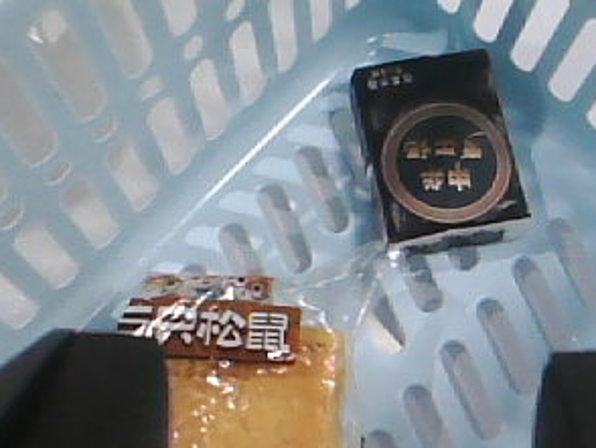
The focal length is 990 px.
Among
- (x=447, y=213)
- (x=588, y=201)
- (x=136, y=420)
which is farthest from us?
(x=588, y=201)

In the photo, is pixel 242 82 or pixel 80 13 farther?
pixel 242 82

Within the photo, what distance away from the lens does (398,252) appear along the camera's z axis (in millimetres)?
369

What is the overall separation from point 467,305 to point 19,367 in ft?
0.940

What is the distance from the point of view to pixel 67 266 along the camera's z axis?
1.159 feet

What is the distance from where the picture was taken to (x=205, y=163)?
0.382 meters

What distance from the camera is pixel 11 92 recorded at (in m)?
0.259

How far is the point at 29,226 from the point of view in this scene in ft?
1.028

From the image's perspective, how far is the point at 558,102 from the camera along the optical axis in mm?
382

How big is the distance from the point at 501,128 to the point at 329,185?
7.1cm

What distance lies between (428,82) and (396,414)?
125mm

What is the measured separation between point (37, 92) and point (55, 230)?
0.072 m

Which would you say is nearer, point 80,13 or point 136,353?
point 136,353

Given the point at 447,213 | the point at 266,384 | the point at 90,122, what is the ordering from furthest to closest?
1. the point at 447,213
2. the point at 266,384
3. the point at 90,122

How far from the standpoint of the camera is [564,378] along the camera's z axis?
0.106m

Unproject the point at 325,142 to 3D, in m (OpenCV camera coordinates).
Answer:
(0.011, -0.033, 0.398)

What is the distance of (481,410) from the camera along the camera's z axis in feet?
1.196

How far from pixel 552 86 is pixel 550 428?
29.0cm

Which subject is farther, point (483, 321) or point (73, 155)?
point (483, 321)

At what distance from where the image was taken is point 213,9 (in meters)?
0.308

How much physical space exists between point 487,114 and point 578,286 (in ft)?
0.247

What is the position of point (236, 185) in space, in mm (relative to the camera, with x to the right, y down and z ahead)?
(-24, -15, 392)

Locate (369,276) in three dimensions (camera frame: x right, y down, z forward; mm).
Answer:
(28, 20, 380)
